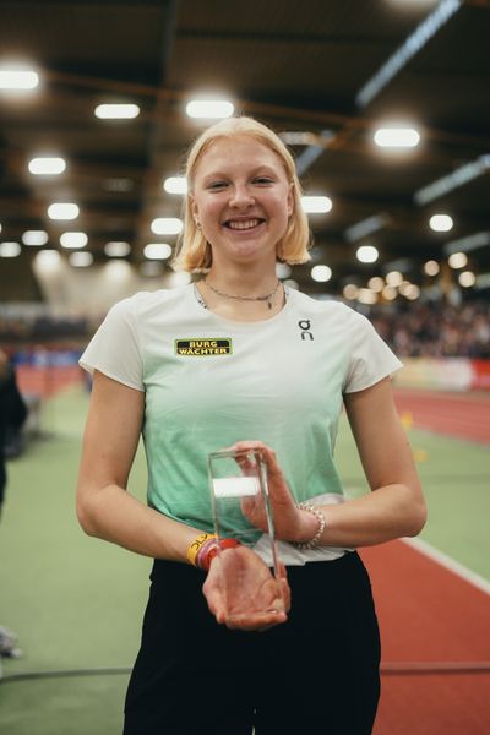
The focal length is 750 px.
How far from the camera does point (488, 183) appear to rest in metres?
21.1

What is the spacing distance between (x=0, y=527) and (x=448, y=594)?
13.1ft

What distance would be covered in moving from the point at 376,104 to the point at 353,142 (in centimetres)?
263

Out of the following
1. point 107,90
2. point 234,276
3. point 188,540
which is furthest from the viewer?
point 107,90

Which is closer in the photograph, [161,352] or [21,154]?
[161,352]

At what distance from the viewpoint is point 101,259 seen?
3931cm

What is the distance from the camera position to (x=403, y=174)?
20141 mm

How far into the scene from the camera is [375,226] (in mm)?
29141

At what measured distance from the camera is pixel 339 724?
4.83 ft

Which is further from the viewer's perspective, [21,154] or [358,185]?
[358,185]

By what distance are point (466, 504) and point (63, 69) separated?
9.06m

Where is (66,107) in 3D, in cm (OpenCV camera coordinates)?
(-328, -479, 1377)

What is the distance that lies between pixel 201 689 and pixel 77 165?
1840 cm

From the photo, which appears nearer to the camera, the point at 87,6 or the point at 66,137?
the point at 87,6

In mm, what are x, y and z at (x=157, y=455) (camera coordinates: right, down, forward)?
(-176, 176, 1503)

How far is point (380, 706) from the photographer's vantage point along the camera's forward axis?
3.50m

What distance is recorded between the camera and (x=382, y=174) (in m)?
20.2

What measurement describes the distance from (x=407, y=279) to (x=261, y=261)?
4741 centimetres

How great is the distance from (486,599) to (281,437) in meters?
3.91

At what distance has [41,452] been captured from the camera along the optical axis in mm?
11242

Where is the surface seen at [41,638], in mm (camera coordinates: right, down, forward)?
(-1175, 1564, 4309)

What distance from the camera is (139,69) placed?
12.3 m

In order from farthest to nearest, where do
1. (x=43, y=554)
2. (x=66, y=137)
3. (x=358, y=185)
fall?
1. (x=358, y=185)
2. (x=66, y=137)
3. (x=43, y=554)
